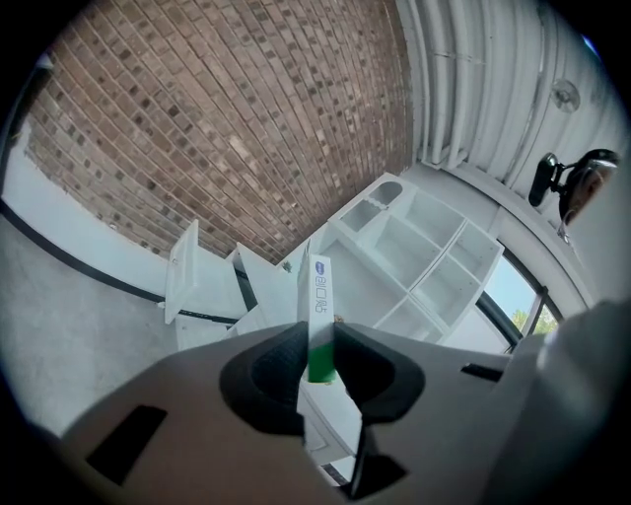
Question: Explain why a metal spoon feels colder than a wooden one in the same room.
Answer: Metal conducts heat away from your hand faster than wood does, so it feels colder.

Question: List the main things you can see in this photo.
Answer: There is a brick wall, a white shelving unit, a window, a slim white and green box, other white furniture, a grey floor and a black gripper.

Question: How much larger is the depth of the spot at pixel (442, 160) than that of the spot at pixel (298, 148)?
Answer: The spot at pixel (442, 160) sits 35.3 centimeters further back.

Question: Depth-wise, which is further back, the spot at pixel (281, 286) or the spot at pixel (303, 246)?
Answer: The farther one is the spot at pixel (303, 246).

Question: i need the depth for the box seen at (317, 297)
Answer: Looks like 11.1 centimeters.

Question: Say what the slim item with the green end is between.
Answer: The slim item with the green end is between the two black jaws of the gripper.

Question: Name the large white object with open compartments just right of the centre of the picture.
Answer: It is a white shelving unit.

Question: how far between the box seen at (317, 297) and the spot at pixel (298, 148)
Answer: Around 86.8 centimeters.

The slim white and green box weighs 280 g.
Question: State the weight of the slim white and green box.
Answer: 280 g

